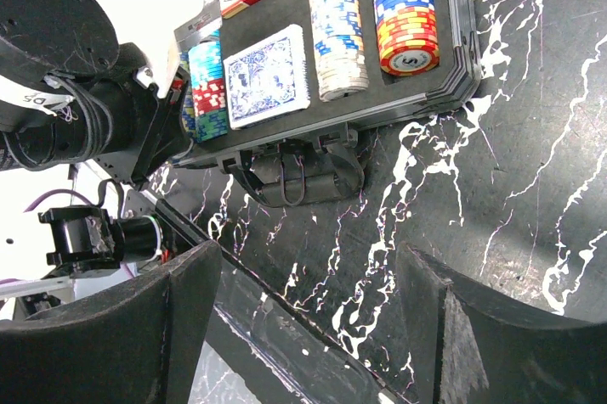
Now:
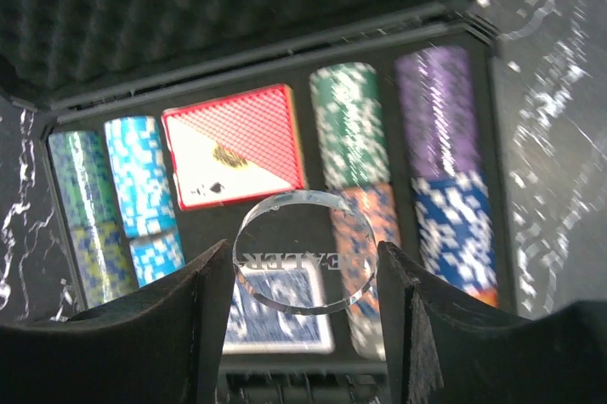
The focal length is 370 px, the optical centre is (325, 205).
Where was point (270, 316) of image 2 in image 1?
[266, 85]
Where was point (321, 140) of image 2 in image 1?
out of view
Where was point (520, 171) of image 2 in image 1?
out of view
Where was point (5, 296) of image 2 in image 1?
hidden
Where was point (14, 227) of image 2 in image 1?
hidden
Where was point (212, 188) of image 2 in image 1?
out of view
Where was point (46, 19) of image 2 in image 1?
out of view
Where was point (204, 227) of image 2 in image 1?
[234, 29]
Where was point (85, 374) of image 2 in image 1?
on the gripper
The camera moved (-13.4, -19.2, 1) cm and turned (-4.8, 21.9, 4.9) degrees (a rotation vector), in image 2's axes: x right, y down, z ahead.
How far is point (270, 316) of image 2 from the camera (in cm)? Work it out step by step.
In image 1: (266, 85)
Lens distortion: small
With the camera's turn undone = (266, 85) rotated by (4.8, -21.9, -4.9) degrees = (83, 40)
Parallax in y = 40 - 316 = -276 px
Pixels from centre = 40 - 205 = -165 px
Depth = (focal length * move down - pixels from centre * move ahead) / parallax = (370 * (-19.2) - (-165) * 1) / (-276) = (-7104 - (-165)) / (-276) = -6939 / (-276) = 25.1 cm
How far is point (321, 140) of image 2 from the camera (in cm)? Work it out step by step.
In image 1: out of view, so can't triangulate
Depth ≈ 22.0 cm
